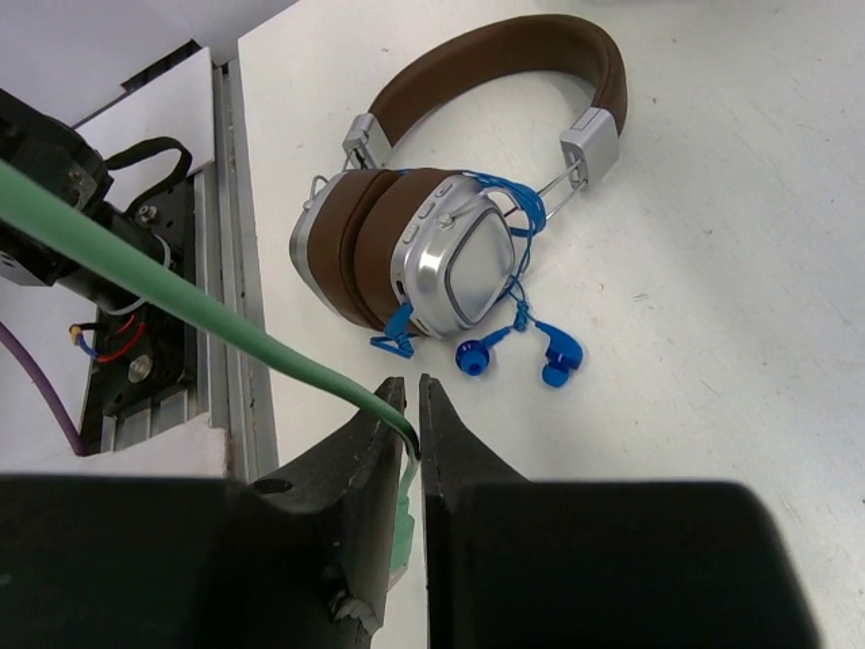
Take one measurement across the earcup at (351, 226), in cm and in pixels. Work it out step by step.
True span ≈ 7.1 cm
Endpoints: (342, 314), (357, 170)
Span in pixels = √((357 - 342)² + (314 - 170)²) = 145 px
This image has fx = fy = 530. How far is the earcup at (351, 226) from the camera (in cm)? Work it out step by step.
Depth = focal length × true span / span in pixels = 530 × 7.1 / 145 = 26.0 cm
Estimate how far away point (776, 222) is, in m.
0.239
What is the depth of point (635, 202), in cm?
27.2
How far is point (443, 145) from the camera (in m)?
0.345
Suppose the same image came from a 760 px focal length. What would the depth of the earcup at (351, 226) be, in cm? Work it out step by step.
Depth = focal length × true span / span in pixels = 760 × 7.1 / 145 = 37.2 cm
